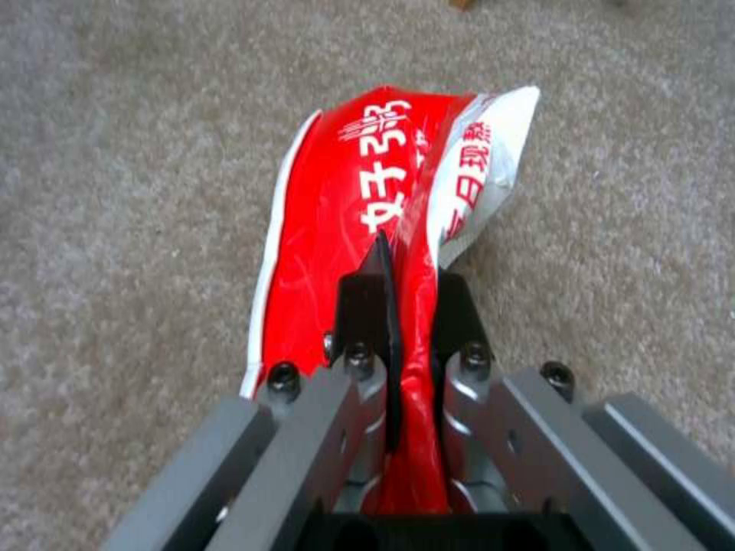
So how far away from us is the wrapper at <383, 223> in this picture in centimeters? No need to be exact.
The camera is 16 cm from the wrapper at <383, 223>.

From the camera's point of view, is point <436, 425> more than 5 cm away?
Yep.

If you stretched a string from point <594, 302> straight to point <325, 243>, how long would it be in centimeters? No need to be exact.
They're about 16 cm apart.

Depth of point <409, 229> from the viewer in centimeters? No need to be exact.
Looks like 13 cm.

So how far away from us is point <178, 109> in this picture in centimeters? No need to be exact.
It's 23 cm away.

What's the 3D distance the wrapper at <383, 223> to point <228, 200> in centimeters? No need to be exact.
Somewhere around 11 cm.

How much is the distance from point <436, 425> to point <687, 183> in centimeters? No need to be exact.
About 26 cm, straight-line.

